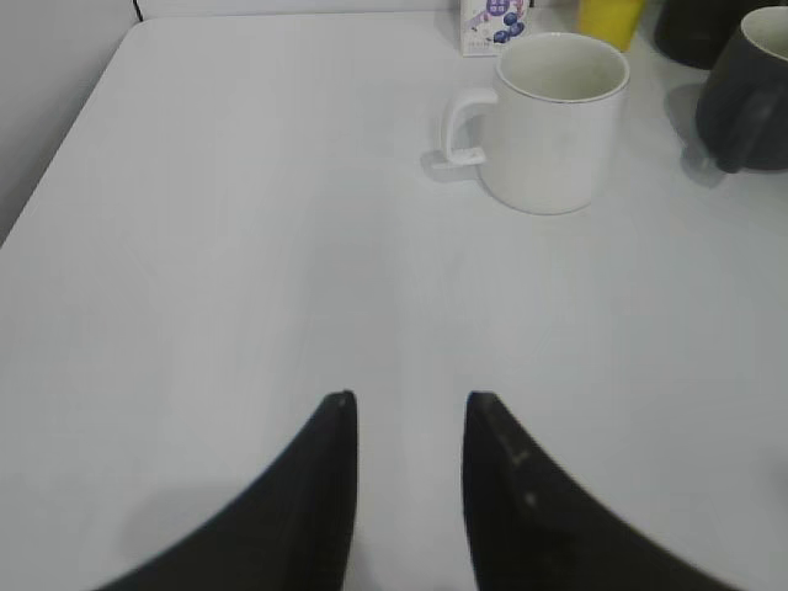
With depth held fixed, what translation aligns the gripper with the handle at (756, 113) (m)? Round it.
=> right by 0.23, then up by 0.03
Suppose you drive the end effector forward by 0.5 m. Would you still come up short of the handle at (756, 113)?
=> No
